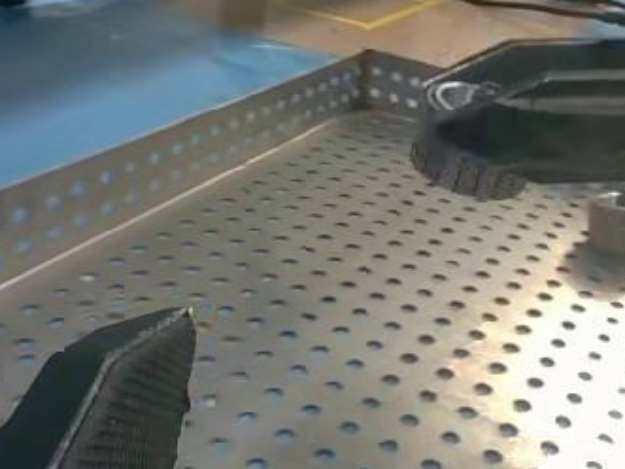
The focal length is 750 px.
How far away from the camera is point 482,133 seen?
0.630ft

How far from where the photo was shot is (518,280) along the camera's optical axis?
32.8 cm

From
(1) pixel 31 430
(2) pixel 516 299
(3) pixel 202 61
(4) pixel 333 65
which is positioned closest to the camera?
(1) pixel 31 430

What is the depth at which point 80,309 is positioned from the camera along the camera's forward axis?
290mm

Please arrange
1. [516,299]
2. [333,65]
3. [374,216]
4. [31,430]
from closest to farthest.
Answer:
1. [31,430]
2. [516,299]
3. [374,216]
4. [333,65]

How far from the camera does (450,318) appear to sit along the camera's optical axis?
0.30 meters

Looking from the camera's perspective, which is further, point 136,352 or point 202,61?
point 202,61

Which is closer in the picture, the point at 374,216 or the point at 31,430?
the point at 31,430

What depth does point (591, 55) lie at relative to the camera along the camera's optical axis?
0.23 m

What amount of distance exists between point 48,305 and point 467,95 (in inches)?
7.03

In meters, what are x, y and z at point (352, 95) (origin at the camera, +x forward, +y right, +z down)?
(0.506, 0.028, -0.094)

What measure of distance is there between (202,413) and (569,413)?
125 millimetres

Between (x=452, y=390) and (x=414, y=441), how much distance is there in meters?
0.03

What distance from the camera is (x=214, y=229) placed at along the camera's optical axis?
1.152ft

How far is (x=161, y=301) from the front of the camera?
0.973ft

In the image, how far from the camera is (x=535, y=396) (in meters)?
0.26

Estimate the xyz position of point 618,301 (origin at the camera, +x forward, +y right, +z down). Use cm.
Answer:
(31.6, 13.4, 2.9)

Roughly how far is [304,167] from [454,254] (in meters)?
0.11

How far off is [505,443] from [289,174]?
21.5 centimetres

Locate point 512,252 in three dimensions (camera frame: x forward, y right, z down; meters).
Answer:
(0.350, 0.096, 0.008)

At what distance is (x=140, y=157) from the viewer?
34.9cm

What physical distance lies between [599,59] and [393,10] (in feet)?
1.87
